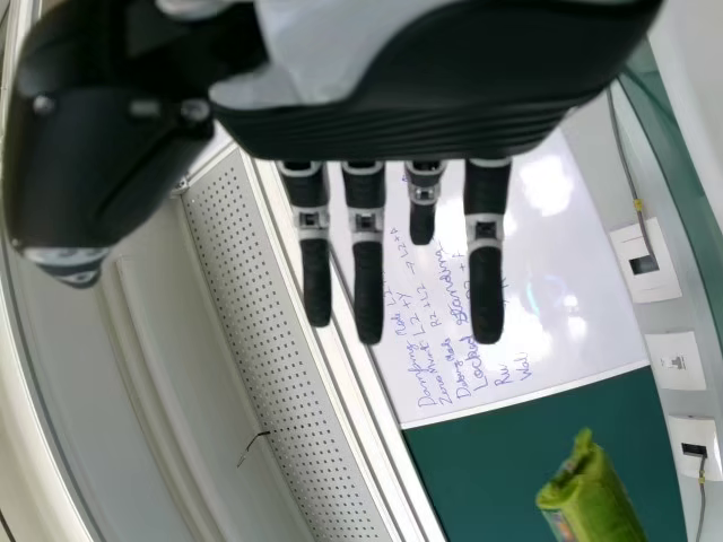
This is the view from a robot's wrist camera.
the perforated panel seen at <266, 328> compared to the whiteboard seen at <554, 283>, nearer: whiteboard
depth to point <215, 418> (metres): 1.46
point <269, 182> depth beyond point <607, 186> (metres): 0.62
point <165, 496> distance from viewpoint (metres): 1.17
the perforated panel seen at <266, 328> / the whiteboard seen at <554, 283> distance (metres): 1.01
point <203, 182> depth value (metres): 1.57
